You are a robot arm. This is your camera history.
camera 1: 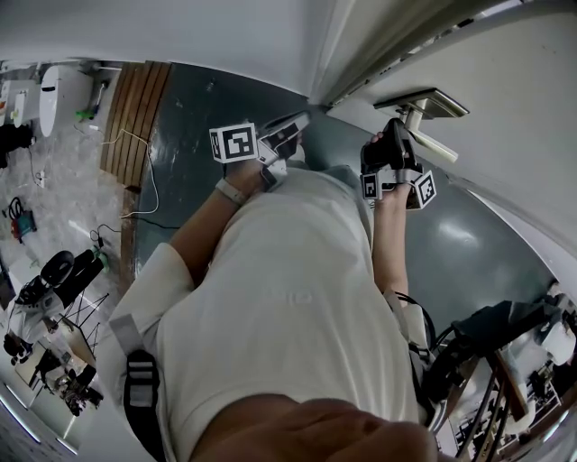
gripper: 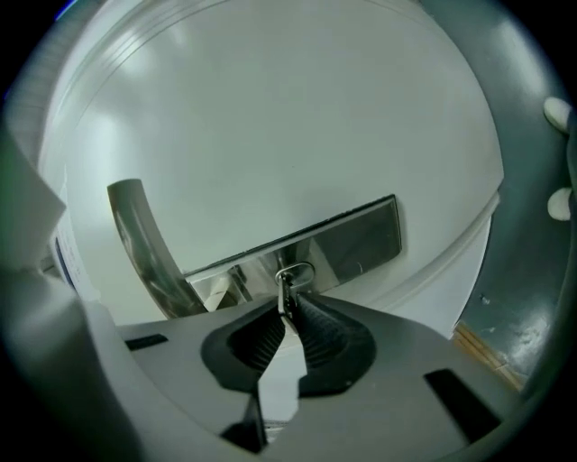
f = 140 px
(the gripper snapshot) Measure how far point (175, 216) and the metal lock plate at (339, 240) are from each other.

The distance separating point (175, 216) and the metal lock plate at (339, 240) is roughly 21.3 cm.

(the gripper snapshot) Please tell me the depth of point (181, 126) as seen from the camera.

Along the camera's viewing axis, point (181, 126) is 12.3 cm out.

